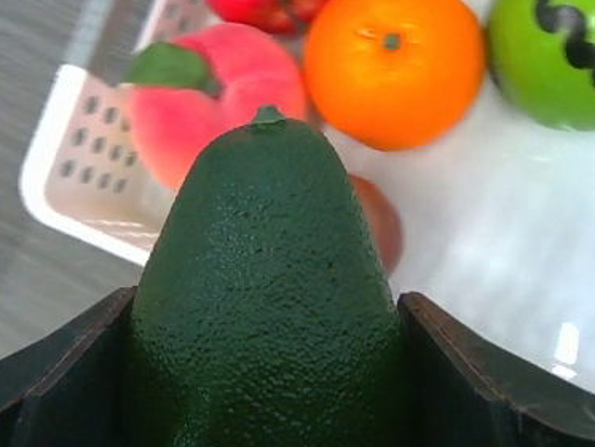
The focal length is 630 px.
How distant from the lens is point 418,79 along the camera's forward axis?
0.251 m

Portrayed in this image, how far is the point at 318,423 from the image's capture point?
102mm

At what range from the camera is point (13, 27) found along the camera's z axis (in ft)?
1.174

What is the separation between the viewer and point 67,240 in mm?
341

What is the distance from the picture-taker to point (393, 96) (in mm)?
253

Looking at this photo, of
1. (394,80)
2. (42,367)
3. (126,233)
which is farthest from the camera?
(126,233)

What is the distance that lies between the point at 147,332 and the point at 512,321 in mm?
227

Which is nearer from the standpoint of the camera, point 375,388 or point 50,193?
point 375,388

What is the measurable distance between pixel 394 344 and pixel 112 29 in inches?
8.01

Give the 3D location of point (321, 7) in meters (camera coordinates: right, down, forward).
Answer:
(0.011, -0.097, 0.283)

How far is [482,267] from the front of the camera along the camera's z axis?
30.2 centimetres

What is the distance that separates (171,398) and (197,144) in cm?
16.6

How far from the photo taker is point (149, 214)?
31.8 cm

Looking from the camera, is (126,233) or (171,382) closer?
(171,382)

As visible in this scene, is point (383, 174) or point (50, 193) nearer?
point (50, 193)

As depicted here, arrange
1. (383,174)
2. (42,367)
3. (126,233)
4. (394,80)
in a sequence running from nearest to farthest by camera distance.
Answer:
1. (42,367)
2. (394,80)
3. (126,233)
4. (383,174)

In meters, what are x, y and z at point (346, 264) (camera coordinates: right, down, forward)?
(0.009, 0.007, 0.113)

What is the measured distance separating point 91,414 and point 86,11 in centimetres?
20.2

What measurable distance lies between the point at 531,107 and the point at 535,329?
0.340 ft

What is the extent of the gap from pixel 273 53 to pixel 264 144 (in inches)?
6.41

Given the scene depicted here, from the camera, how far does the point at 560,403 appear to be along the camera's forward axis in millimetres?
82

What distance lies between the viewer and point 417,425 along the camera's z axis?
126mm

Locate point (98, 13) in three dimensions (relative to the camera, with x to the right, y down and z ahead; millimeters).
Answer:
(-83, -87, 258)
